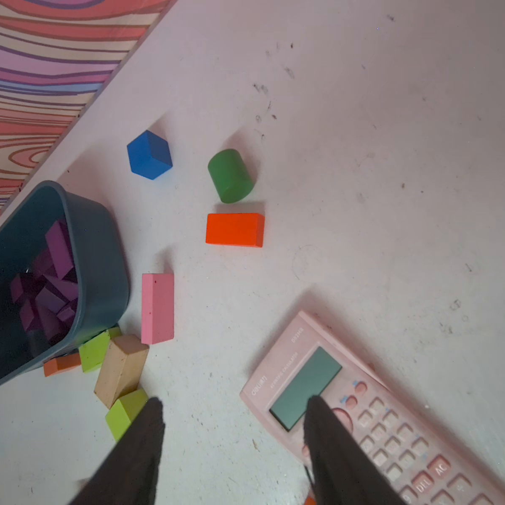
The pink bar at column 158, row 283 sits toward which compass direction, east or west, if this photo was taken with the camera level and looking north?
(1) east
(2) west
Answer:
(2) west
If the camera were centred on the pink bar and should pan to centre the pink calculator, which pan direction would be an error, right or left?
(1) right
(2) left
Answer:
(2) left
